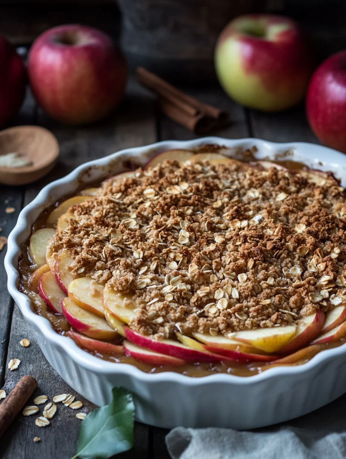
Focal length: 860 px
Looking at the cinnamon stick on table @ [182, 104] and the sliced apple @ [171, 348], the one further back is the cinnamon stick on table.
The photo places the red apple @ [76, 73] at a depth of 26 inches.
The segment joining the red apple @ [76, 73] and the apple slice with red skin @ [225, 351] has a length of 11 inches.
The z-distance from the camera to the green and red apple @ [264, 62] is 26 inches.
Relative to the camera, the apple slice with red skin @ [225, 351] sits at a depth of 19 inches.
